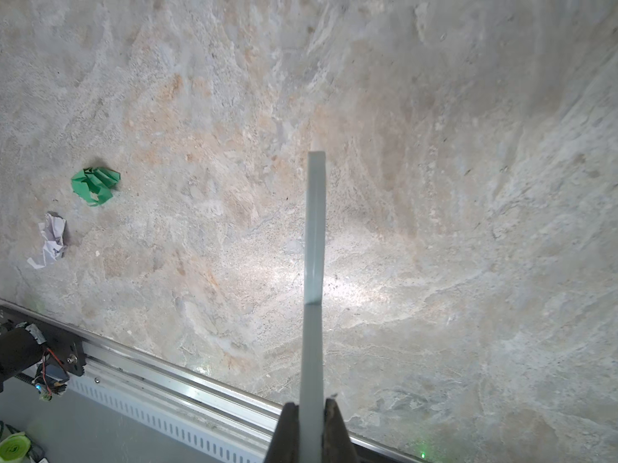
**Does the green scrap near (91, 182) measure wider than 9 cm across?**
No

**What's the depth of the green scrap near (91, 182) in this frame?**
31.8 cm

